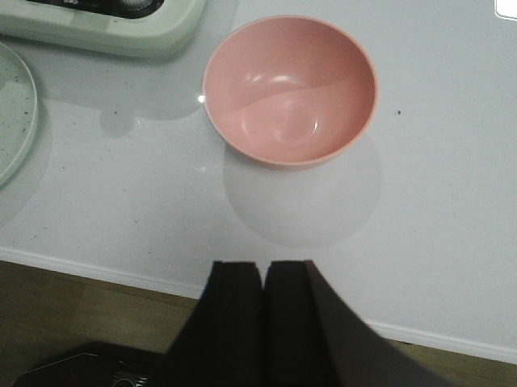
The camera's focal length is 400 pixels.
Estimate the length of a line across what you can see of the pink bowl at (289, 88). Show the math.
Real size ≈ 13.4 cm
Opposite edges: (203, 91), (376, 91)
Apparent size = 376 − 203 = 173 px
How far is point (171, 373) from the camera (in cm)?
6.9
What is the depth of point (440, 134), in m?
0.353
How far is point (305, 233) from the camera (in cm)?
32.3
